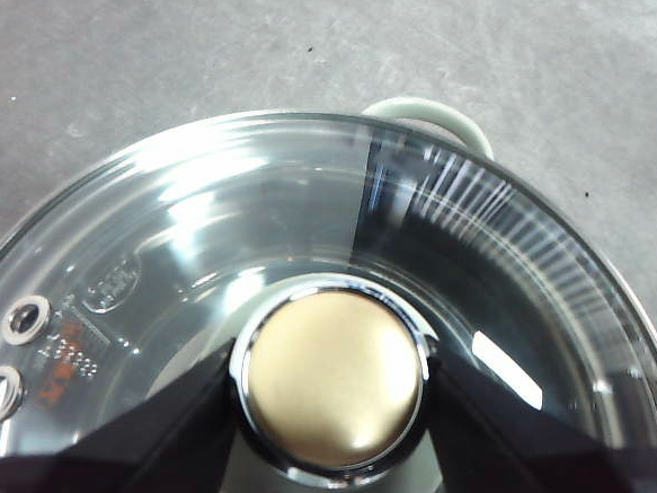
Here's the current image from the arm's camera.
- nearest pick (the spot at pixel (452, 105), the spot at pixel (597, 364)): the spot at pixel (597, 364)
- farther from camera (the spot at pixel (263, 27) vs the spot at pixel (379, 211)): the spot at pixel (263, 27)
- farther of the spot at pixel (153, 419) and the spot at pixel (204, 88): the spot at pixel (204, 88)
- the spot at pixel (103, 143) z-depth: 367 mm
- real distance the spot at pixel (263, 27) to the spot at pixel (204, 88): 81 mm
